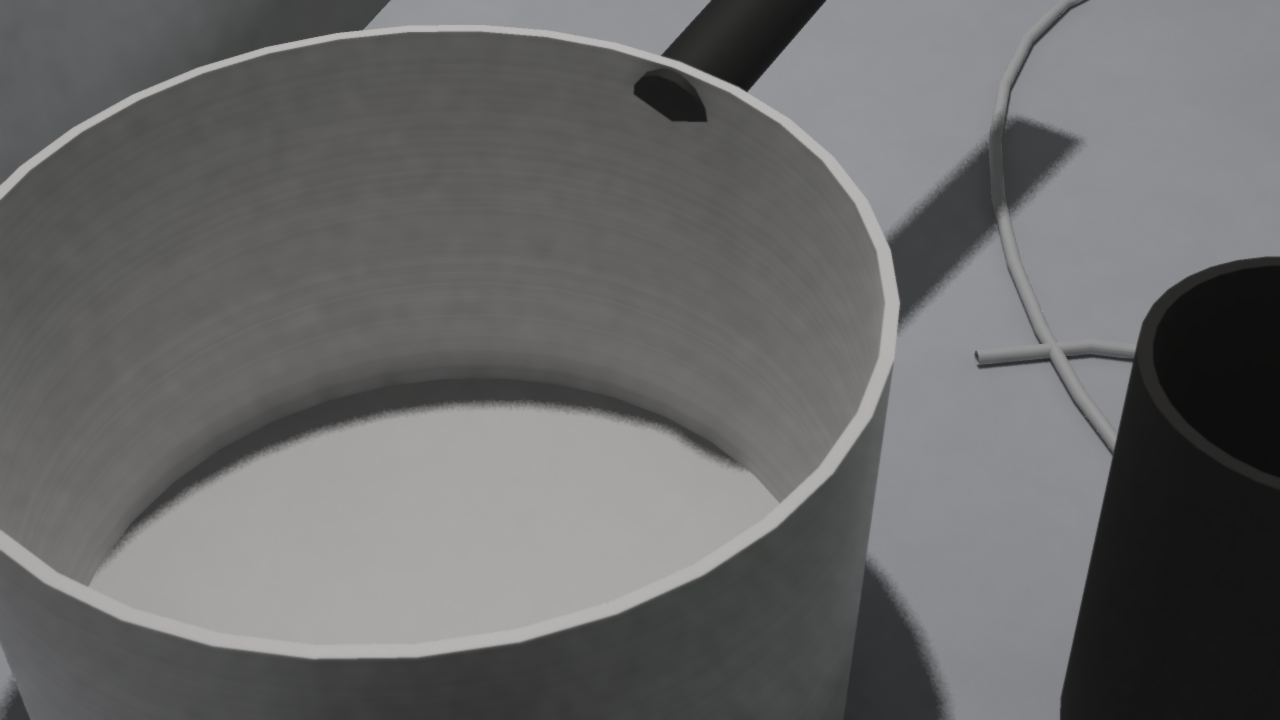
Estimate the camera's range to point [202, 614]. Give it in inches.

I'd say 18.7 inches.

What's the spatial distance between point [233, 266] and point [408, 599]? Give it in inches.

I get 3.8 inches.

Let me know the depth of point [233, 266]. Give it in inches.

Depth: 19.3 inches.

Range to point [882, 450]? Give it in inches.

Around 20.6 inches.

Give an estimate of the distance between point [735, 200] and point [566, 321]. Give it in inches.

The distance is about 3.0 inches.

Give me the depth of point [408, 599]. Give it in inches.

18.8 inches, roughly.

